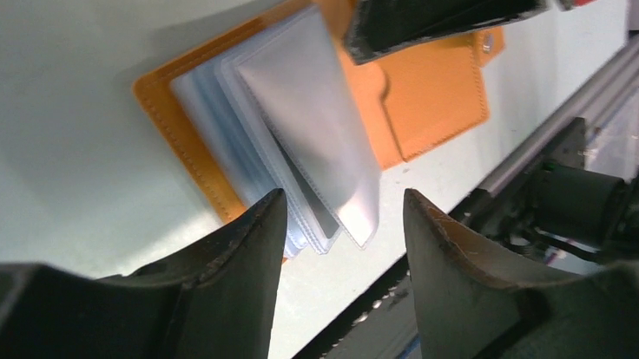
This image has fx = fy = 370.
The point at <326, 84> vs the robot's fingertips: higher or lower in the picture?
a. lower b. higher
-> b
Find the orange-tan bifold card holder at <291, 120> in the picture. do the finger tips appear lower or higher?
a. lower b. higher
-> a
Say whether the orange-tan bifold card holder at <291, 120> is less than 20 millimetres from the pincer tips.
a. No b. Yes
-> a
